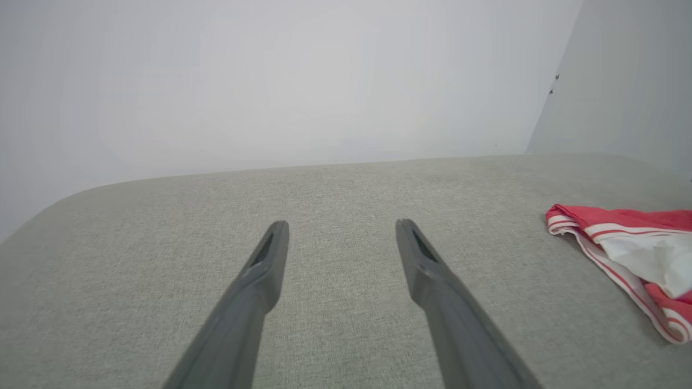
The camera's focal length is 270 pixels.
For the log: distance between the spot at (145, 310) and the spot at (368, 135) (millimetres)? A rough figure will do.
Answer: 527
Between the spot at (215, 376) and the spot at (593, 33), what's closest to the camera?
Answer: spot at (215, 376)
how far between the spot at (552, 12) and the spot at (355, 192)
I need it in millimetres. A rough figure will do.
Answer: 638
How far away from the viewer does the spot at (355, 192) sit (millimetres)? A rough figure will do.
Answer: 361
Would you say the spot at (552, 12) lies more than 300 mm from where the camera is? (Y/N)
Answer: Y
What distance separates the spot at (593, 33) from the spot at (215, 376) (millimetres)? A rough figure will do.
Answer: 883
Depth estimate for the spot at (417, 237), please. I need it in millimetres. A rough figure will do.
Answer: 91
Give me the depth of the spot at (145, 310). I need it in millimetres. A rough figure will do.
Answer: 216
